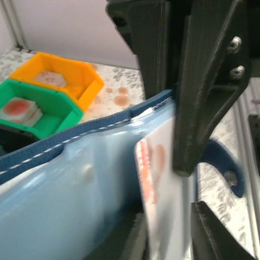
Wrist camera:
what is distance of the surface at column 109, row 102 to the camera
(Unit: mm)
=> Estimated at 641 mm.
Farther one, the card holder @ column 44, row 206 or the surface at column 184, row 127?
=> The surface at column 184, row 127.
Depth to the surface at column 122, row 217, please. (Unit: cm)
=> Roughly 8.3 cm.
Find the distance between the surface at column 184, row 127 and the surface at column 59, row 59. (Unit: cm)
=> Close to 59.9 cm.
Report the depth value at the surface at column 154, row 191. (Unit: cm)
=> The camera is 8.6 cm from the surface at column 154, row 191.
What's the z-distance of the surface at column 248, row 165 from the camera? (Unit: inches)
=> I'd estimate 20.2 in.
